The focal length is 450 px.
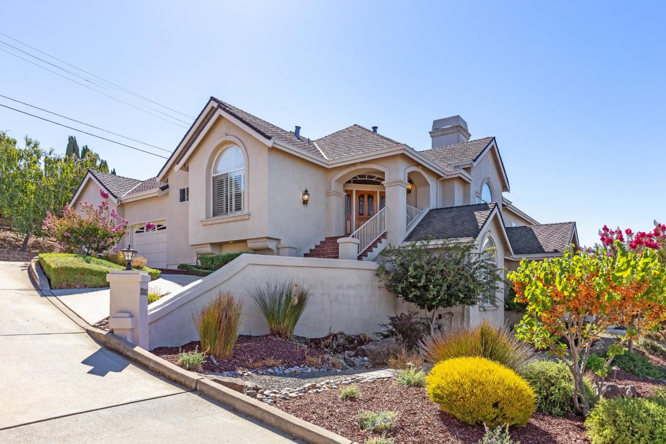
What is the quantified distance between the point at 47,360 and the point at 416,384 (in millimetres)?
5025

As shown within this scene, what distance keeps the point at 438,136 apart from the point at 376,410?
20.9m

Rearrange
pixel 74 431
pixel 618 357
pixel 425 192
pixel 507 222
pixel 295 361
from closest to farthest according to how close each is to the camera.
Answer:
pixel 74 431 → pixel 295 361 → pixel 618 357 → pixel 425 192 → pixel 507 222

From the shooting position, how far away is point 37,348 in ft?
21.1

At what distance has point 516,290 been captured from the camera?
6379mm

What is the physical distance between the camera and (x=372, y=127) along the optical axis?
2086 centimetres

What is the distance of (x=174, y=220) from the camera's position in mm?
19266

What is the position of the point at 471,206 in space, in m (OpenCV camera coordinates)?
(4.90, -0.55, 15.83)

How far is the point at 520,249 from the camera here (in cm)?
1878

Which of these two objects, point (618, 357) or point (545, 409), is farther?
point (618, 357)

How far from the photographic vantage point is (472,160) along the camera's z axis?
1883 cm

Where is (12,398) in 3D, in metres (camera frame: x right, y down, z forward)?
(-3.41, 1.88, 4.76)

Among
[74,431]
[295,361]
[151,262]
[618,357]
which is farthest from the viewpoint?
[151,262]

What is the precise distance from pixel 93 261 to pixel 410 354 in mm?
9353

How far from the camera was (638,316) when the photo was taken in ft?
21.3

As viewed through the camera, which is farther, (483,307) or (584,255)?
(483,307)

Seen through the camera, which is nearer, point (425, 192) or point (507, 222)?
point (425, 192)

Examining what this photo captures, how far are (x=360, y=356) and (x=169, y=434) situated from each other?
5.54m

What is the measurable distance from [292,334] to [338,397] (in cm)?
424

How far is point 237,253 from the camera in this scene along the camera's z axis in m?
14.8

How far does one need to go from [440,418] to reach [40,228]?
922 inches

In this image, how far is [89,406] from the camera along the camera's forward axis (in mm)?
4797

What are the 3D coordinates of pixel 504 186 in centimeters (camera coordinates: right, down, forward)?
(895, -187, 2334)
